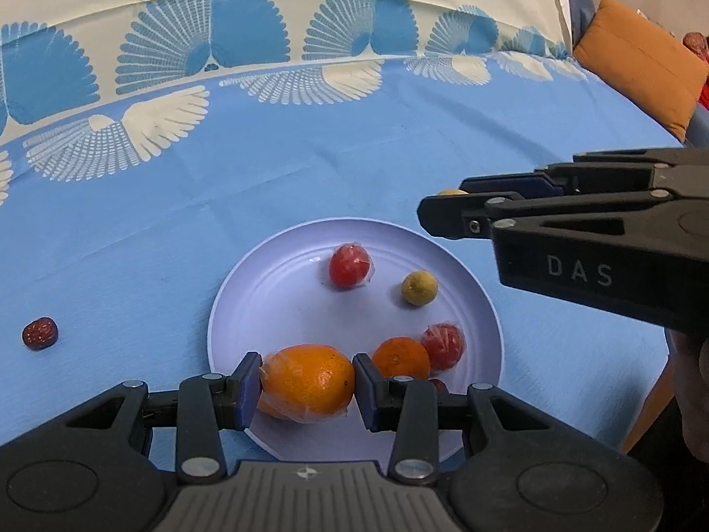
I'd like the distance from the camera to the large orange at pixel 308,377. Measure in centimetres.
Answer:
~13.1 centimetres.
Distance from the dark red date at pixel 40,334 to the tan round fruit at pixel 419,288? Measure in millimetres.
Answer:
~296 millimetres.
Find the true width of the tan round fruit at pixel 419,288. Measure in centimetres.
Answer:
~2.8 centimetres.
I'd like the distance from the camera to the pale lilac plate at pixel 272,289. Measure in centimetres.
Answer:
~27.6 centimetres.
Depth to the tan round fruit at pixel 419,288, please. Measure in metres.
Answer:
~0.259 metres.
